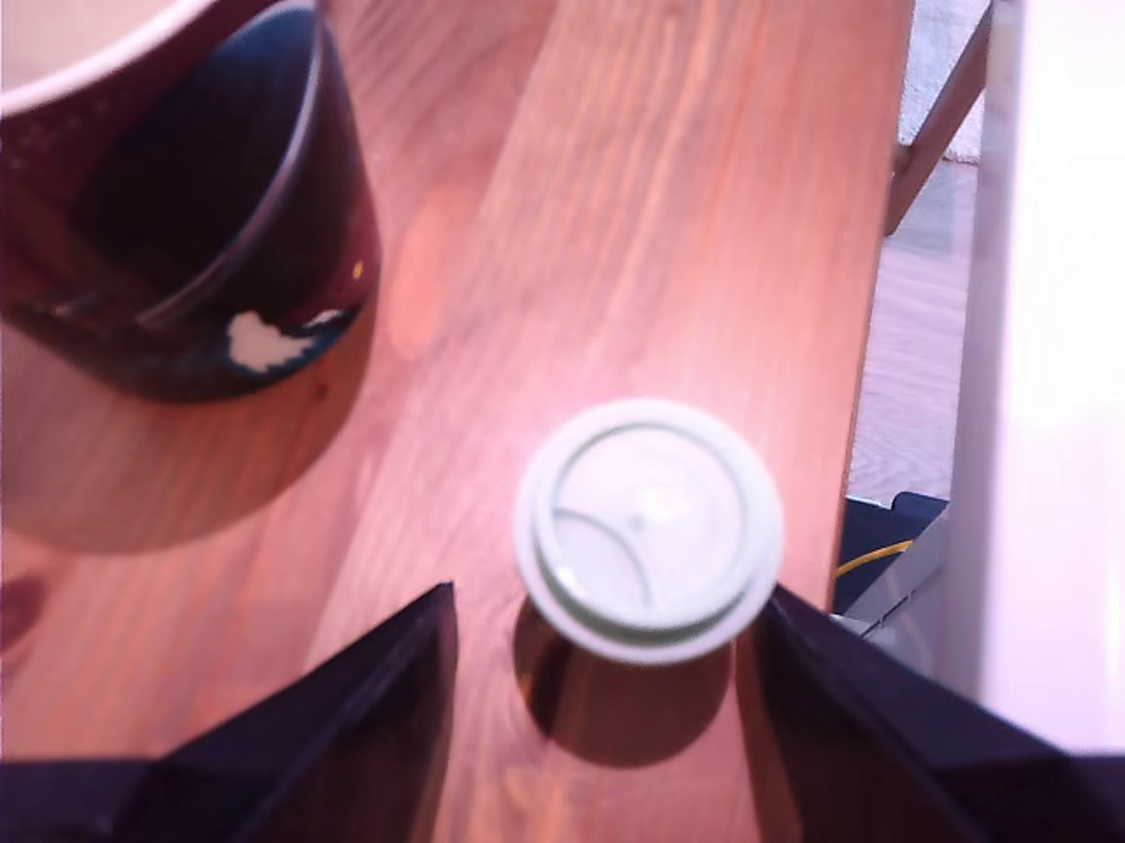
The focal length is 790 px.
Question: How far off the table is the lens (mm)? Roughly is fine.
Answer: The camera is at 141 mm.

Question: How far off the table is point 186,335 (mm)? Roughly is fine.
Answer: It's 28 mm up.

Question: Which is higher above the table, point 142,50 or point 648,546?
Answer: It's point 142,50.

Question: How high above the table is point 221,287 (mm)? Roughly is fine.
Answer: Its height is 36 mm.

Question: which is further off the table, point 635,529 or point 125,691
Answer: Point 635,529 is higher.

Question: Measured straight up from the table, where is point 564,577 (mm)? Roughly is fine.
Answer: It's 42 mm up.

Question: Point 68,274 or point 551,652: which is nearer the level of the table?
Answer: Point 551,652 is lower.

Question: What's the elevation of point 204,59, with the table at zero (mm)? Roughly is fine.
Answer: Its height is 73 mm.

